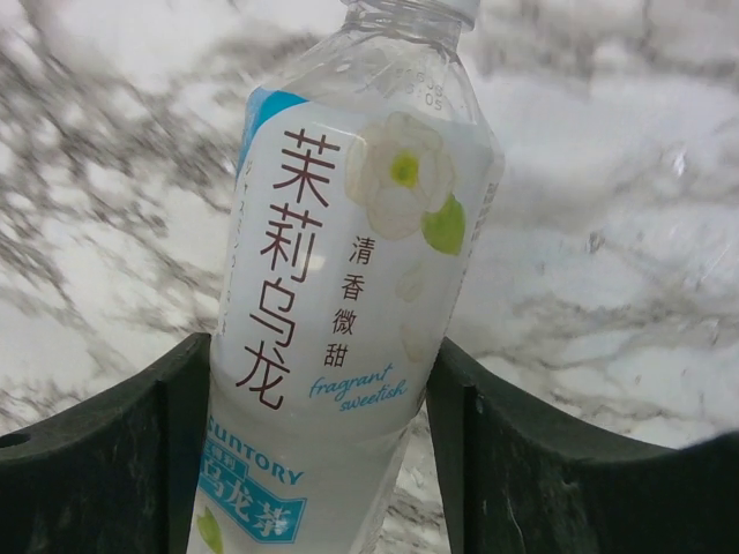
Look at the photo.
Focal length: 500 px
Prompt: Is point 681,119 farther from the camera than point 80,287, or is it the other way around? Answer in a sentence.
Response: My answer is point 80,287.

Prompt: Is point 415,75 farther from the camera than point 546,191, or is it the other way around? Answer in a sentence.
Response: My answer is point 546,191.

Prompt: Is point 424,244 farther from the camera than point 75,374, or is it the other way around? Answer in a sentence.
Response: My answer is point 75,374.

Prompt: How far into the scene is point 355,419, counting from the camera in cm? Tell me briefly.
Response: Roughly 11.0 cm.

